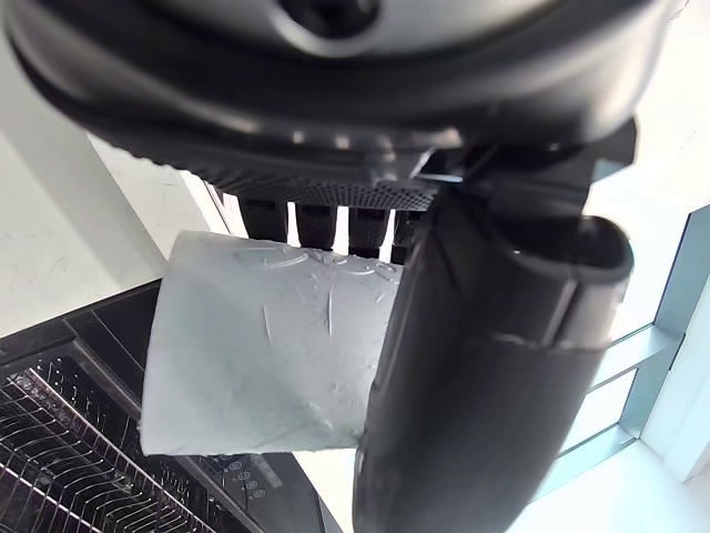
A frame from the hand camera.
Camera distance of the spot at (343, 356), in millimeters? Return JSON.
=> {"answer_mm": 103}
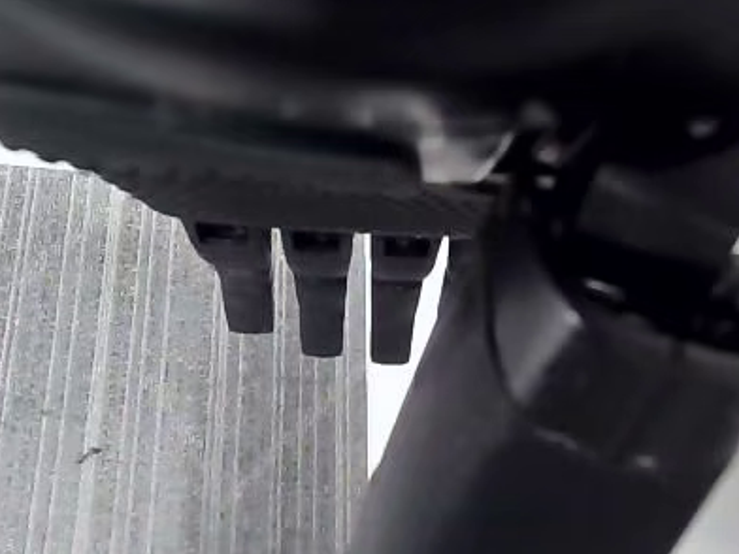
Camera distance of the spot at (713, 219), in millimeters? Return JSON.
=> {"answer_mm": 52}
